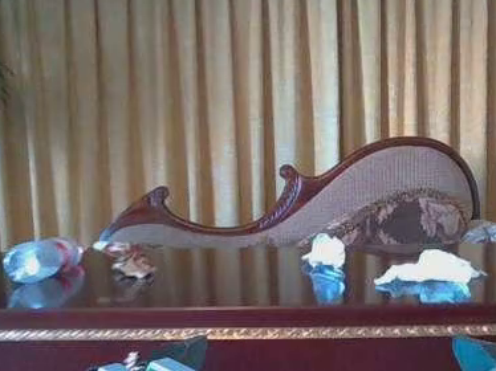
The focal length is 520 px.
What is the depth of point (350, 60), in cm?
271.5
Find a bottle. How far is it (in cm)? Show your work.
Pixel: (33, 261)
Endpoints: (39, 239), (47, 277)
Apparent size = sqrt((47 - 39)^2 + (277 - 239)^2) = 39 px
Physical size: about 6.0 cm
Distance from the camera = focal length * physical size / apparent size = 520 * 6.0 / 39 = 80.0 cm
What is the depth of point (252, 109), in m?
2.723
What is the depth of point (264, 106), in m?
2.725
